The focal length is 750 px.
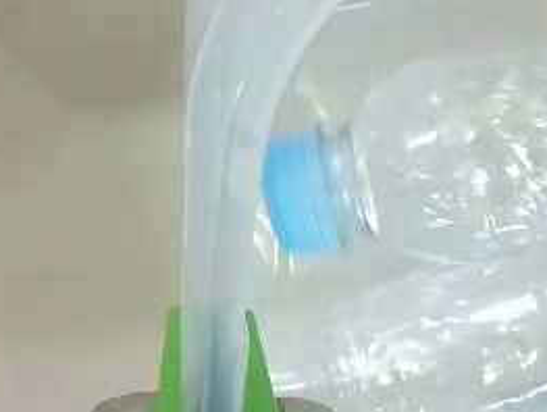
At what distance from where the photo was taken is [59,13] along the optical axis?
0.901ft

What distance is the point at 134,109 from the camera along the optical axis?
30.3 centimetres

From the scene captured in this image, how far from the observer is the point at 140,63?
0.295 m

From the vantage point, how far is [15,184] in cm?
30.0

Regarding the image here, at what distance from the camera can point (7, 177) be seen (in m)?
0.297

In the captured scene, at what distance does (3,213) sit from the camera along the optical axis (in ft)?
0.996

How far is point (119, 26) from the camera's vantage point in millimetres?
285

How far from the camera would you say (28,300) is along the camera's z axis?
326 millimetres
